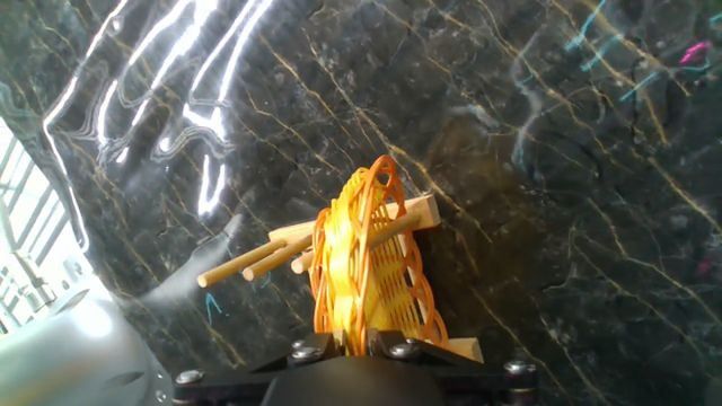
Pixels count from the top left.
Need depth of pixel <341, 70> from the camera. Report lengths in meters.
0.381 m
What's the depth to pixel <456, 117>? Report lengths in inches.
13.7 in
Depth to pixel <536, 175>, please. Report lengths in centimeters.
33.1 cm
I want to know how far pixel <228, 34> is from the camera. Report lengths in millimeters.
426 mm
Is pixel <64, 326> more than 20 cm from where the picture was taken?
Yes
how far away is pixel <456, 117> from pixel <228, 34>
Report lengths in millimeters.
209 mm
